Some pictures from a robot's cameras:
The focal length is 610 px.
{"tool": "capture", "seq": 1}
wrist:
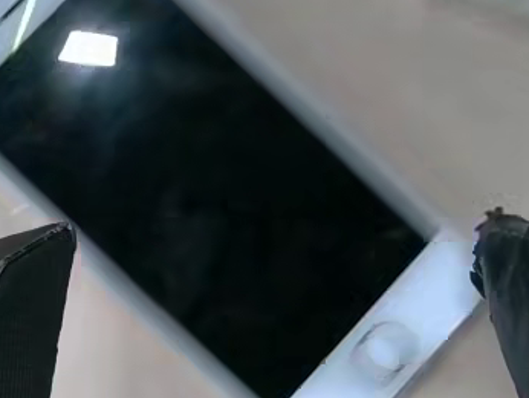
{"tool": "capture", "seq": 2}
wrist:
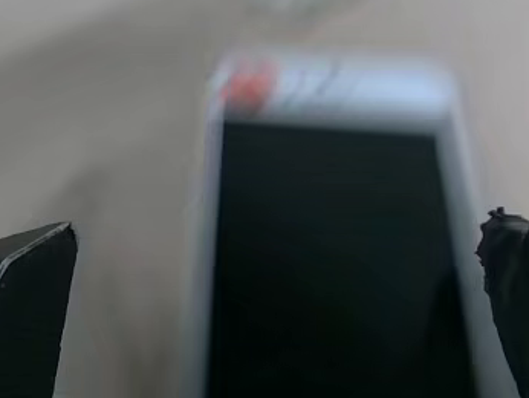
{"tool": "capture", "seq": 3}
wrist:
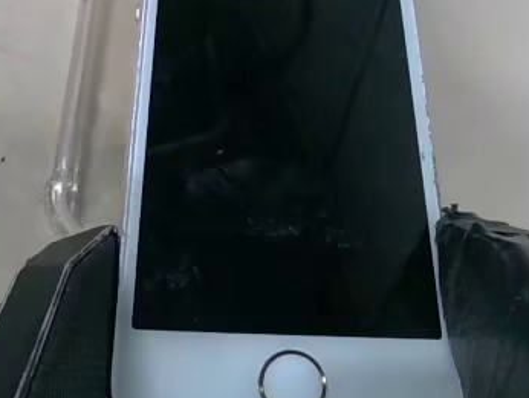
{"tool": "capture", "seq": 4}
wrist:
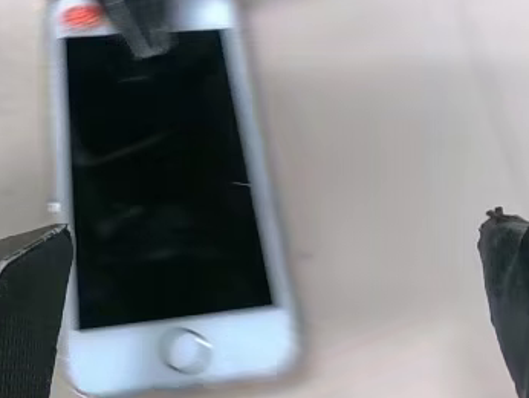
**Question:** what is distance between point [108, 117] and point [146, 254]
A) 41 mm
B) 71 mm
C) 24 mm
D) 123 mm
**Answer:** A

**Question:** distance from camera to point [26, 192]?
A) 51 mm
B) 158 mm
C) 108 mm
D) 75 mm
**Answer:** B

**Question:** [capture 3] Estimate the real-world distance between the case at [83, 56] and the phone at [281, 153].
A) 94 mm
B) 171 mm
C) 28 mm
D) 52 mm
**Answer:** D

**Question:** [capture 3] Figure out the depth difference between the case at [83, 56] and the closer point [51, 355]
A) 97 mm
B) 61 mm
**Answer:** B

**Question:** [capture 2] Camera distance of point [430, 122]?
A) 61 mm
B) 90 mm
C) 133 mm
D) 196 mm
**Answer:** C

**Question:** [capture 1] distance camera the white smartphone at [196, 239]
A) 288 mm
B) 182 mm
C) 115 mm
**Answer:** C

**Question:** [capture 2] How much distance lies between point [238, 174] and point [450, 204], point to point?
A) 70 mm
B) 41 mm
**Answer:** B

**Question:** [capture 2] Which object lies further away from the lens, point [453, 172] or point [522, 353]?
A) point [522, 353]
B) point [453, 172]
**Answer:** B

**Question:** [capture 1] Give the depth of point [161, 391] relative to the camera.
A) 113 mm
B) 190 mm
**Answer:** A

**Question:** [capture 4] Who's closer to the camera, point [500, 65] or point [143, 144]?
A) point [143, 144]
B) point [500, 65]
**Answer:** A

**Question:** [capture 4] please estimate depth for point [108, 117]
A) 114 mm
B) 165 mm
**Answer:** B

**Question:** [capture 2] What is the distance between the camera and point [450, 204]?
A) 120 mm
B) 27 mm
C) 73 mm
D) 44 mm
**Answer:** A

